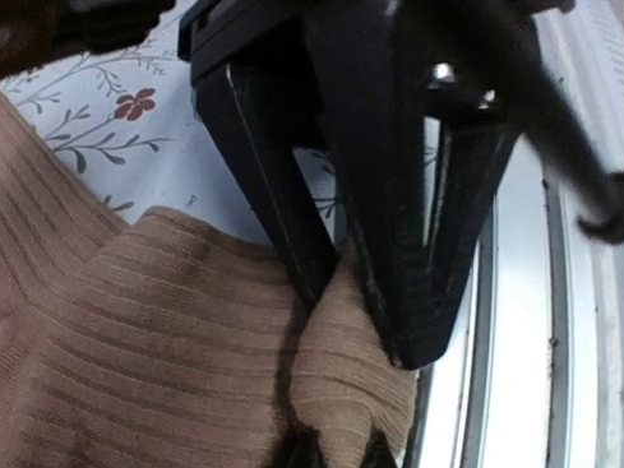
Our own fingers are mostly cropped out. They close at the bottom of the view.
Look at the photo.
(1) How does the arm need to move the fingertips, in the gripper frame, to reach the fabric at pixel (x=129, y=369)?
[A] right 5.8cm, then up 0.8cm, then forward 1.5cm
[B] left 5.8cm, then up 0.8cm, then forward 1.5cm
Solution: B
